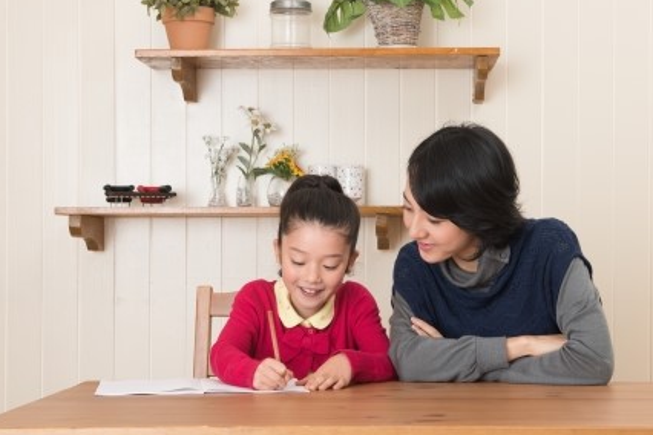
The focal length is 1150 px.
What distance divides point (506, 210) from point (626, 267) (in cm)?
125

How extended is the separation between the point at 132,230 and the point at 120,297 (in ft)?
0.66

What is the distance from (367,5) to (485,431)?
6.38 ft

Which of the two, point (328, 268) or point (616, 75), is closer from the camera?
point (328, 268)

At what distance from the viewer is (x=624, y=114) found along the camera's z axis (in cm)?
330

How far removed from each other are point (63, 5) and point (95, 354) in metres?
1.03

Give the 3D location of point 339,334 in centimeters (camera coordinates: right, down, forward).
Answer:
(3, 23, 227)

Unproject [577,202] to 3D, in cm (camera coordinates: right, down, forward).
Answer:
(72, -4, 329)

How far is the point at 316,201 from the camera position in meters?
2.22

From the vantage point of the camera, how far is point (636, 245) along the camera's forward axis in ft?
10.8

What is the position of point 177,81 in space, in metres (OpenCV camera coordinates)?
(-0.42, -0.38, 3.30)

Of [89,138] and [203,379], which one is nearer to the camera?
[203,379]

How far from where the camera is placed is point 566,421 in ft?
5.03

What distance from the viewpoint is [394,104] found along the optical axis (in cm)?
335

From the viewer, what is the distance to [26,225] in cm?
343

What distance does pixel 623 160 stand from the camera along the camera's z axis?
3295 mm

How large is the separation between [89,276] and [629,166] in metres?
1.61

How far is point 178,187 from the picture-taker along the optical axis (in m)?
3.39

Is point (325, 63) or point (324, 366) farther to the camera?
point (325, 63)

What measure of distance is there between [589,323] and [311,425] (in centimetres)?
73

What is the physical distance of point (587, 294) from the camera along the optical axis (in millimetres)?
2097
